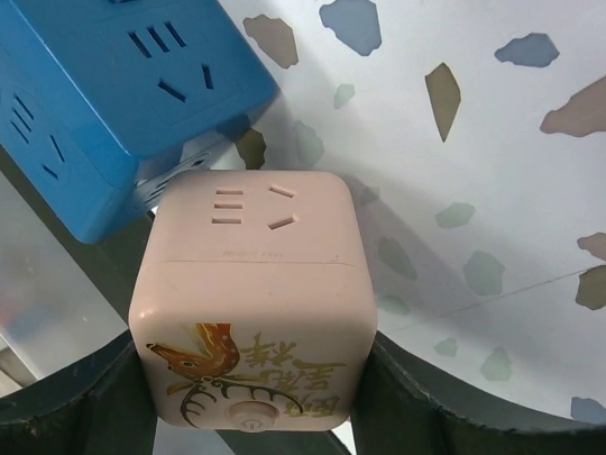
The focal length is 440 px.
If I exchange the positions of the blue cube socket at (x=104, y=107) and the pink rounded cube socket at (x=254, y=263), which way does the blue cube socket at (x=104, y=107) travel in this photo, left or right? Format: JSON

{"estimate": "right"}

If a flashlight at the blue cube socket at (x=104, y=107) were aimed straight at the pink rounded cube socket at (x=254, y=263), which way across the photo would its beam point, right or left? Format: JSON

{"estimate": "right"}

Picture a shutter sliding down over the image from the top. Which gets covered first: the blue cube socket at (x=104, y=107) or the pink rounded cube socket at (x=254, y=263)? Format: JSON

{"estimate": "the blue cube socket"}

